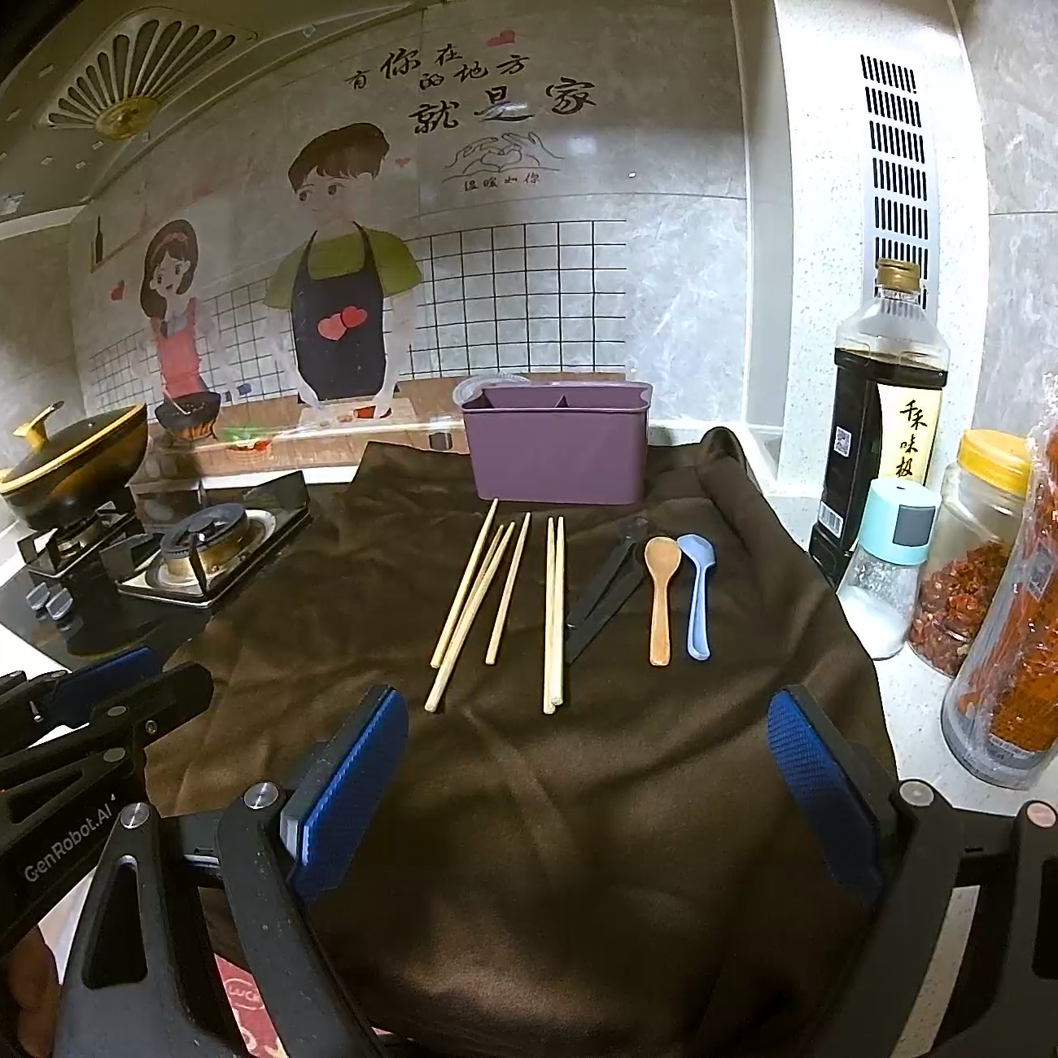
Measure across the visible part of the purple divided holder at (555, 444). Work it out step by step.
True span: about 18.1 cm
Edge pixels: (466, 438), (647, 442)
Apparent span = sqrt((647 - 466)^2 + (442 - 438)^2) = 181 px
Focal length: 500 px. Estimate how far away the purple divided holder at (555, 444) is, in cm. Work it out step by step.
Distance = focal length * true span / apparent span = 500 * 18.1 / 181 = 50.0 cm
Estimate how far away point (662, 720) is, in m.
0.265
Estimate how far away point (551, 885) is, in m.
0.182
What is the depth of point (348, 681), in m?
0.292
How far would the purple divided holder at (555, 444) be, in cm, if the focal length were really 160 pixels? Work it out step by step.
Distance = focal length * true span / apparent span = 160 * 18.1 / 181 = 16.0 cm
